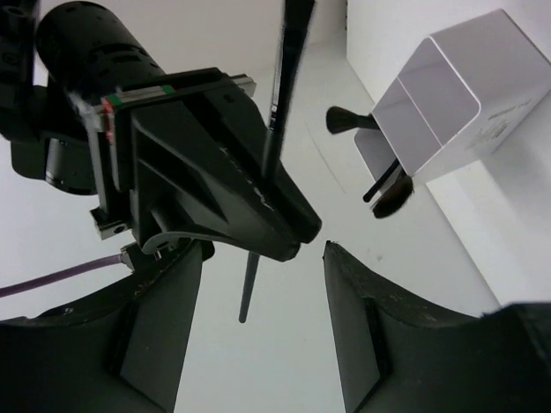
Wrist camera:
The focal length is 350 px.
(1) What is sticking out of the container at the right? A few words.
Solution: Dark-bristled makeup brushes
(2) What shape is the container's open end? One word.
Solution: Rectangular
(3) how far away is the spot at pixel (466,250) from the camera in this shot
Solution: 0.560 m
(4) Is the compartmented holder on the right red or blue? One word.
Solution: White
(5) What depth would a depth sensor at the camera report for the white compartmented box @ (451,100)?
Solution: 0.334 m
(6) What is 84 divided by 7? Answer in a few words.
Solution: It is twelve
